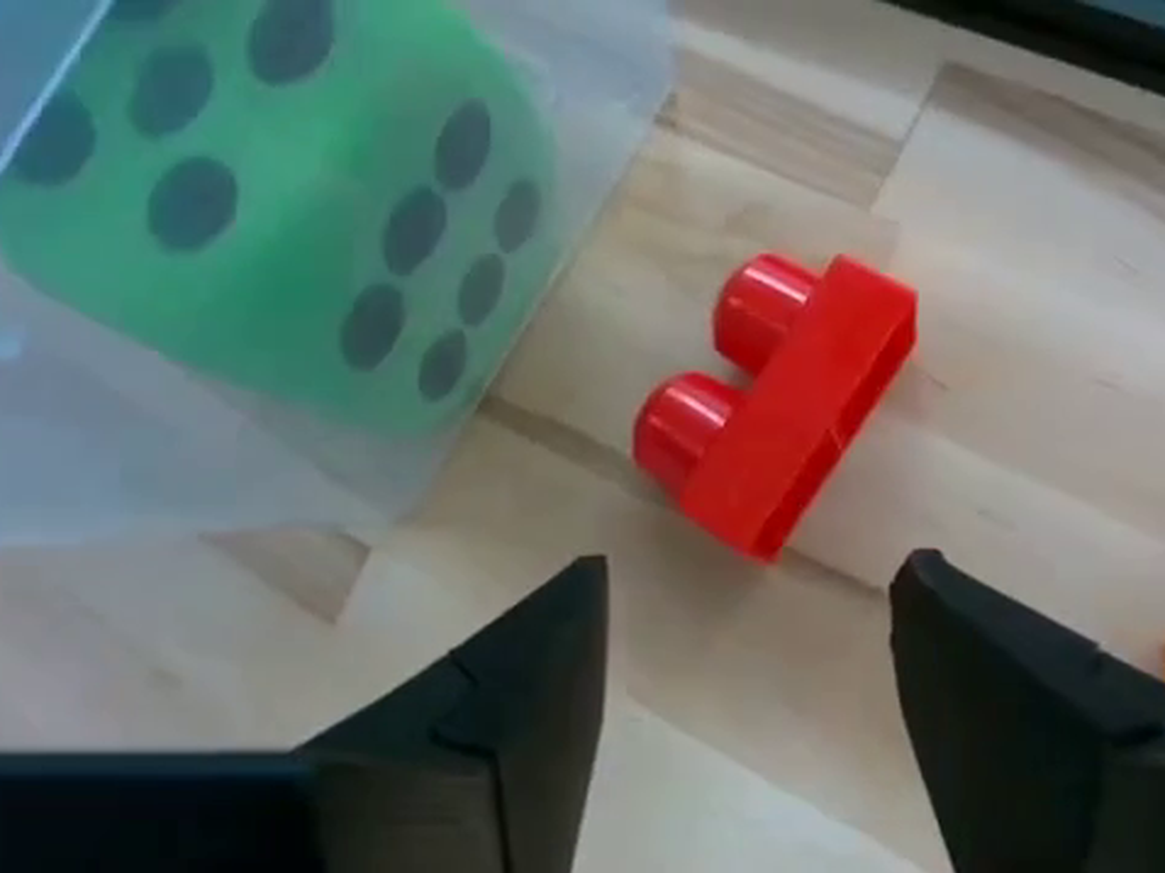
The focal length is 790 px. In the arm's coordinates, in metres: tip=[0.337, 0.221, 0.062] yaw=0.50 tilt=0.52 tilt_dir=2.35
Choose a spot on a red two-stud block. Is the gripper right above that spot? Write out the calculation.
Red two-stud block: pixel (776, 403)
Where the gripper would land: (768, 576)
Error right in the picture: about 0.003 m
Error up in the picture: about 0.035 m
Picture right, in the arm's axes = (cos(yaw), sin(yaw)) = (cos(0.50), sin(0.50)) = (0.878, 0.479)
Picture up, in the arm's axes = (-sin(yaw), cos(yaw)) = (-0.479, 0.878)
Move = error right * picture right + error up * picture up = 0.003 * (0.878, 0.479) + 0.035 * (-0.479, 0.878) = (-0.014, 0.032) m
New position = tip + move = (0.337, 0.221) + (-0.014, 0.032) = (0.323, 0.253) m
Distance to move = sqrt((-0.014)^2 + 0.032^2) = 0.035 m
Lined up (within 0.02 m)? 0.035 >= 0.02, so no
